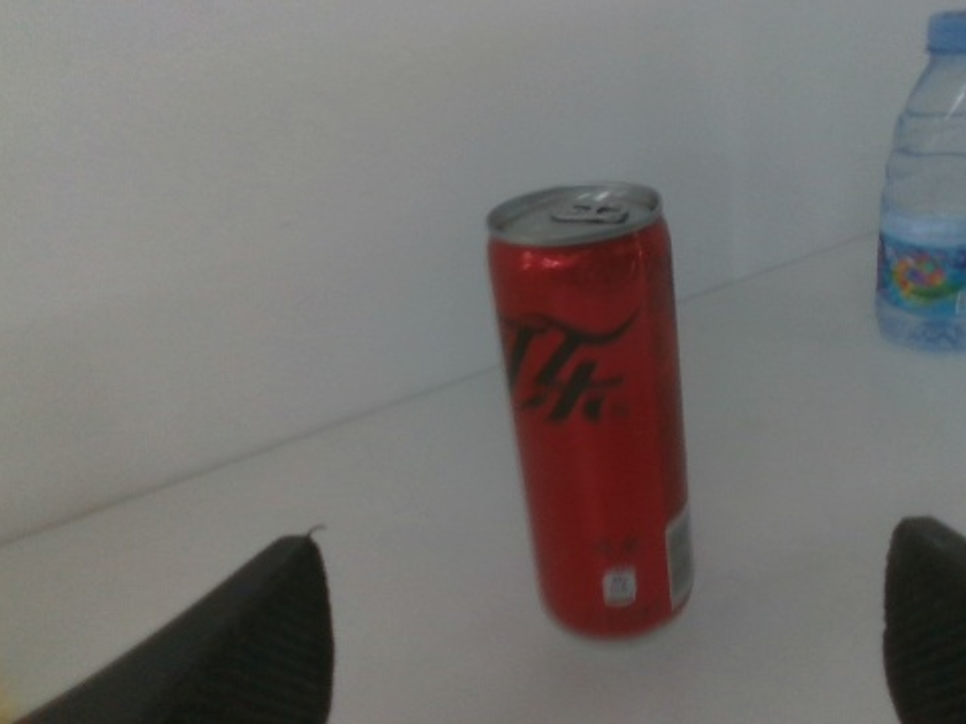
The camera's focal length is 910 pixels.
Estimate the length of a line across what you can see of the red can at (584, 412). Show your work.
Real size: about 5.3 cm
Edge pixels: (515, 419), (680, 404)
Apparent size = sqrt((680 - 515)^2 + (419 - 404)^2) = 166 px
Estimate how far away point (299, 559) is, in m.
0.107
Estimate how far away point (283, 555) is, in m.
0.107
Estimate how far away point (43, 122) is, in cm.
35.7
